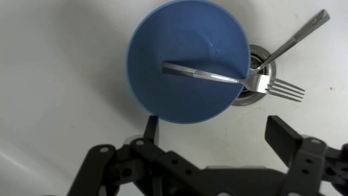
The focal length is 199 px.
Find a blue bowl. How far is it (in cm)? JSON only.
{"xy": [185, 45], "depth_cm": 32.0}
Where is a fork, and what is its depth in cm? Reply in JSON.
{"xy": [222, 78], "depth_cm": 30.2}
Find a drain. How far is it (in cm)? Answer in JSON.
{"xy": [244, 102], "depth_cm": 37.2}
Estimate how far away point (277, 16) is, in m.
0.309
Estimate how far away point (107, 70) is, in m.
0.308
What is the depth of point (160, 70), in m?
0.333
